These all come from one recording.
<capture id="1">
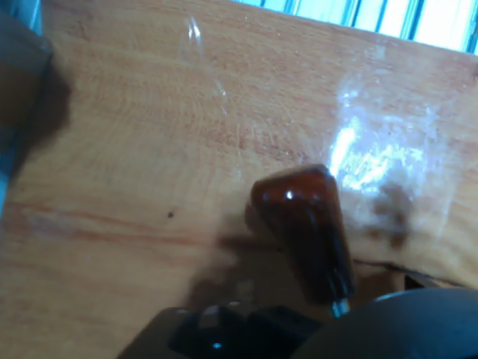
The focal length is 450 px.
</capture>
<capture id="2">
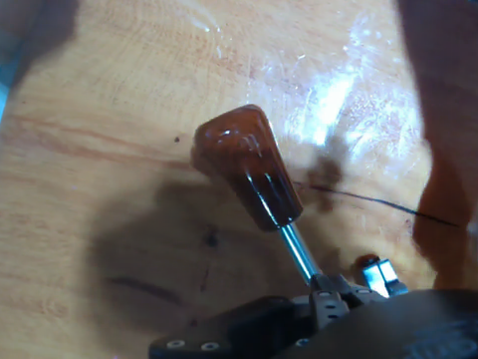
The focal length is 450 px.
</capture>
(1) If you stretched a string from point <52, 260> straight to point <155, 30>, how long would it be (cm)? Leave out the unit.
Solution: 20.6
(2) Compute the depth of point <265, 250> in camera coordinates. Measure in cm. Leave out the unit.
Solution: 36.9
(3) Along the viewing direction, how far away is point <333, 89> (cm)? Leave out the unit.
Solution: 35.3
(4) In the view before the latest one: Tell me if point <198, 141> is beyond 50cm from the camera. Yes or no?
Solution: No
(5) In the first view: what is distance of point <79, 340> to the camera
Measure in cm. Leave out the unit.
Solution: 37.0
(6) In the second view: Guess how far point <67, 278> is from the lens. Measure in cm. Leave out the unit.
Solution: 38.1
